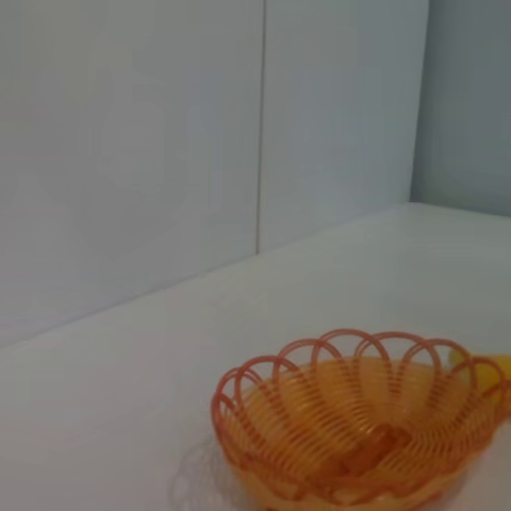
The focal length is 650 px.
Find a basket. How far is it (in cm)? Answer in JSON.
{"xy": [366, 430], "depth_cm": 38.0}
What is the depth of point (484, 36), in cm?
87.5
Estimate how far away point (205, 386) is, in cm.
44.7
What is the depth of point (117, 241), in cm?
57.1
